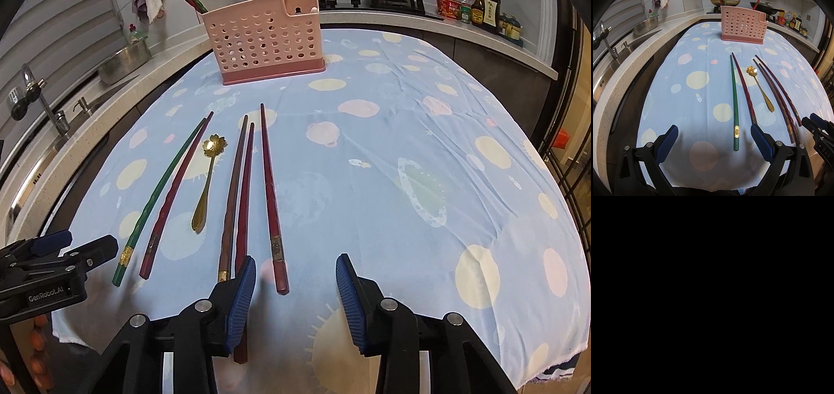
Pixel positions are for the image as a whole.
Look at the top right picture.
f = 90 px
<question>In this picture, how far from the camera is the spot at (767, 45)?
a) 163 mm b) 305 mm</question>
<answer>b) 305 mm</answer>
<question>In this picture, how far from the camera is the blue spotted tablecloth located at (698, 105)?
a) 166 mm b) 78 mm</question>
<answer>a) 166 mm</answer>
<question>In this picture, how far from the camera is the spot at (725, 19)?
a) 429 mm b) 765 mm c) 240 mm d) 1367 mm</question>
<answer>c) 240 mm</answer>
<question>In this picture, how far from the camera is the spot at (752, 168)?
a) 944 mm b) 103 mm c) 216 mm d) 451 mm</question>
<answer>b) 103 mm</answer>
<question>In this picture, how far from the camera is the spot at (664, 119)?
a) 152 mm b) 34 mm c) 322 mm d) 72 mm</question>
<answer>a) 152 mm</answer>
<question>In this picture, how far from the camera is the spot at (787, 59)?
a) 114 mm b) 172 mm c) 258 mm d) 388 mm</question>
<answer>c) 258 mm</answer>
